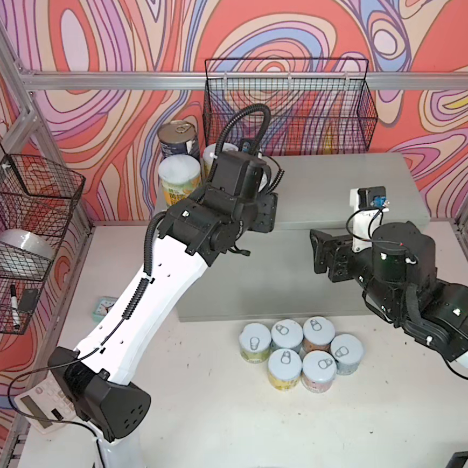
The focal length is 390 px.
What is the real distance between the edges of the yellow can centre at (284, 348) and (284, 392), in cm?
9.7
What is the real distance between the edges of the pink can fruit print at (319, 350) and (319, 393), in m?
0.091
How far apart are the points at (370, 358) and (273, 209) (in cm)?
48.7
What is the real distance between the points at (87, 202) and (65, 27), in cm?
49.3
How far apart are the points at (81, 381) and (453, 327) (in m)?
0.456
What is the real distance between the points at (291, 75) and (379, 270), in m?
0.607
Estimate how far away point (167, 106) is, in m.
0.993
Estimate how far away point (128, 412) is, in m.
0.485
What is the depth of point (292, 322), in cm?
94.0
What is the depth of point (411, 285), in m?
0.475
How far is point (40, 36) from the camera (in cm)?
85.3
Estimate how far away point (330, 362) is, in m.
0.874
